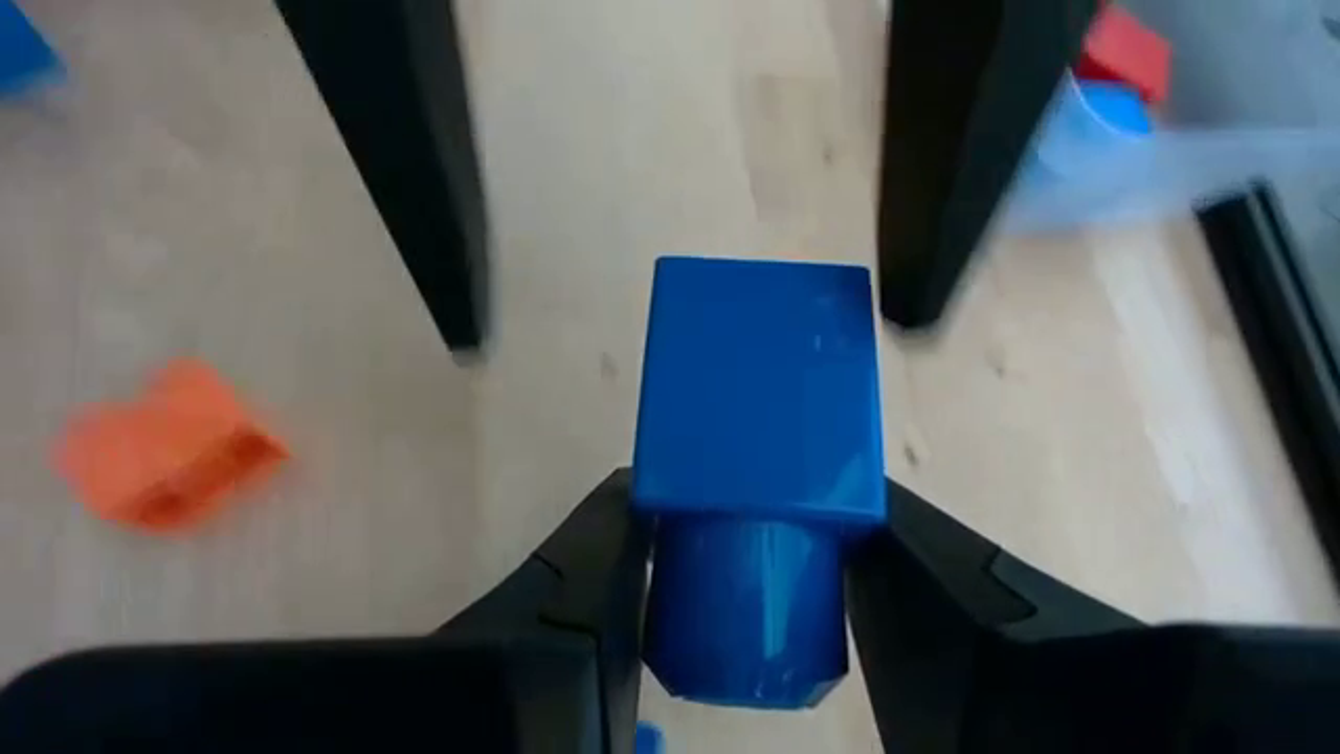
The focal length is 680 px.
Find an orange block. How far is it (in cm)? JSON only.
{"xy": [160, 453], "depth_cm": 13.5}
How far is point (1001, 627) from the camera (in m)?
0.060
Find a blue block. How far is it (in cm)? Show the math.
Location: (761, 447)
Edge pixels: (644, 381), (877, 398)
Size in pixels = √((877 − 644)² + (398 − 381)²) = 234 px
Actual size ≈ 2.9 cm
Depth = focal length × actual size ÷ size in pixels = 680 × 2.9 ÷ 234 = 8.4 cm
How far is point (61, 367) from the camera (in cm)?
16.2
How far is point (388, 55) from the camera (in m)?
0.064
